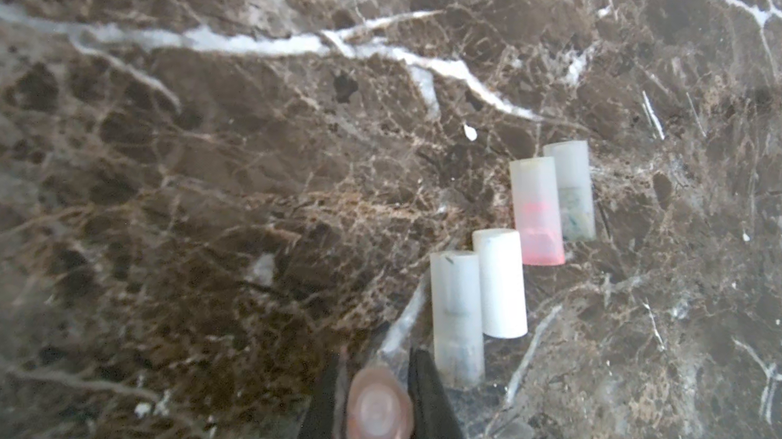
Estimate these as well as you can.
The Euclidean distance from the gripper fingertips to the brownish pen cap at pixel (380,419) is 2 centimeters.
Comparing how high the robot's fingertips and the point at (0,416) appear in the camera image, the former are higher.
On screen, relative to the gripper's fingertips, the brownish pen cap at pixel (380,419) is lower.
